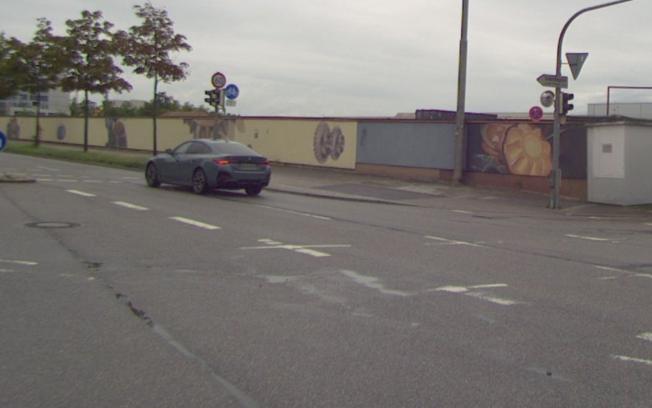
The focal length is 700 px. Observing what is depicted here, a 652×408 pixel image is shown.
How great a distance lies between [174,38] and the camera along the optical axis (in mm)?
30106

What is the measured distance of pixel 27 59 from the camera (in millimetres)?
43572

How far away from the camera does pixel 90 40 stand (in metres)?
37.8

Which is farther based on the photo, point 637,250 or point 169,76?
point 169,76

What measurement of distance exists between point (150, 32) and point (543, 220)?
20.3 metres

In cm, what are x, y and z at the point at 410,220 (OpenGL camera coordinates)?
(177, -32, -1460)

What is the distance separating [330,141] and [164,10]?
9.18m

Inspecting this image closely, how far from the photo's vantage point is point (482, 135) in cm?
2438

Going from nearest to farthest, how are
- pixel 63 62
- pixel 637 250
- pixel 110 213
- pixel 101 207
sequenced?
pixel 637 250
pixel 110 213
pixel 101 207
pixel 63 62

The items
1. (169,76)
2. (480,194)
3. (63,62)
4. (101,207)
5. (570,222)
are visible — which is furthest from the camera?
(63,62)

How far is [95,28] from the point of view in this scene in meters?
37.6

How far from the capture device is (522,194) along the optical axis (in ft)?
71.8

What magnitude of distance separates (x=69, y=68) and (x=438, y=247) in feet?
102

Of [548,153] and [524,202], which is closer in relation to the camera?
[524,202]

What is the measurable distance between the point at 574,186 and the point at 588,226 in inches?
282

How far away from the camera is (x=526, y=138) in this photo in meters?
22.9

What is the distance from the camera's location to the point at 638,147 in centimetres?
1997

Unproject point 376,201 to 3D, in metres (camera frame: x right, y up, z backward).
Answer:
(1.39, 0.06, -19.26)

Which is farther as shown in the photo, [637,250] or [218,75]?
[218,75]

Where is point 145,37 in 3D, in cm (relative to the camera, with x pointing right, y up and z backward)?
(-770, 695, -3110)

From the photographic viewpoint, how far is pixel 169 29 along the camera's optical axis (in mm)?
29971

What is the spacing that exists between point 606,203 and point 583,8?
5.79m

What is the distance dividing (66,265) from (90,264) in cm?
31
